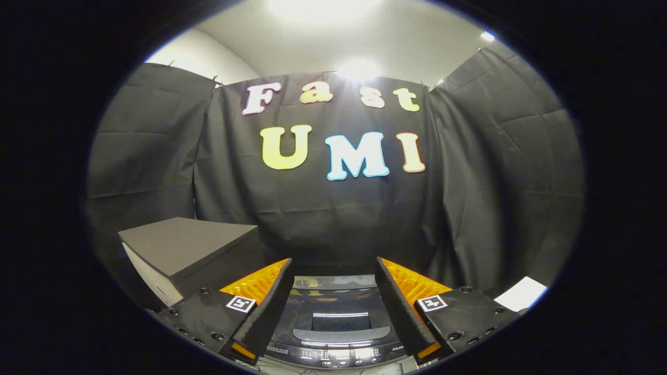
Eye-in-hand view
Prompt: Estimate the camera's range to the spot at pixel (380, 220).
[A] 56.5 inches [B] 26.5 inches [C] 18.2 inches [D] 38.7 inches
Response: [D] 38.7 inches

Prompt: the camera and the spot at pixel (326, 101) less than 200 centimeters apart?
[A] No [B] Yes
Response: [B] Yes

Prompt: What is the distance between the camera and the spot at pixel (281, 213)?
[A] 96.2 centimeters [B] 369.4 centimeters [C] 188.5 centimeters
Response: [A] 96.2 centimeters

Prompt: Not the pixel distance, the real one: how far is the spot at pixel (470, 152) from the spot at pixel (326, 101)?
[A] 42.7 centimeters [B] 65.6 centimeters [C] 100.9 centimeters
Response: [C] 100.9 centimeters

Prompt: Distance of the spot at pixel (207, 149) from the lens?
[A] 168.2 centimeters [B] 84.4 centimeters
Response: [B] 84.4 centimeters

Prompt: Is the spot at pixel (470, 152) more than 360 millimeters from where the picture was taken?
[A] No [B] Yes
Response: [B] Yes

